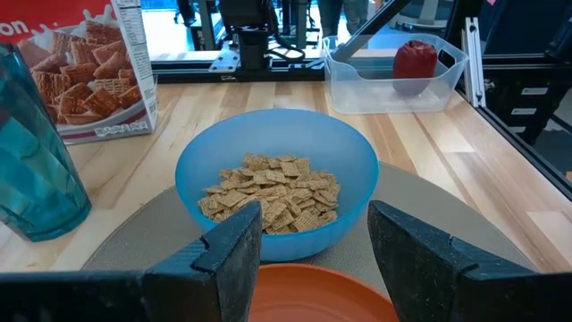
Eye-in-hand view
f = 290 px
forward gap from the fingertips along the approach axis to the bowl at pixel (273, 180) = 16 cm
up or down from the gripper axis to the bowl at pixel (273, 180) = down
